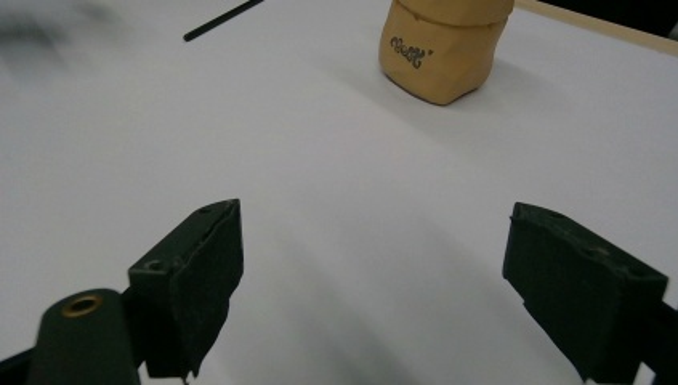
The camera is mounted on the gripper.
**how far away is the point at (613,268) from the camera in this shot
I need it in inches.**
2.6 in.

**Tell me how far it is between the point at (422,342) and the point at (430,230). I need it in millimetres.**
57 mm.

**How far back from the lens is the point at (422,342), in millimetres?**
142 mm.

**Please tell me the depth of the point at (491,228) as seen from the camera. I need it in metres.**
0.179 m.

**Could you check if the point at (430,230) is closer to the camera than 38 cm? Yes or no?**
Yes.

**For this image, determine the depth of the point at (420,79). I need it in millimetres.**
244 mm.

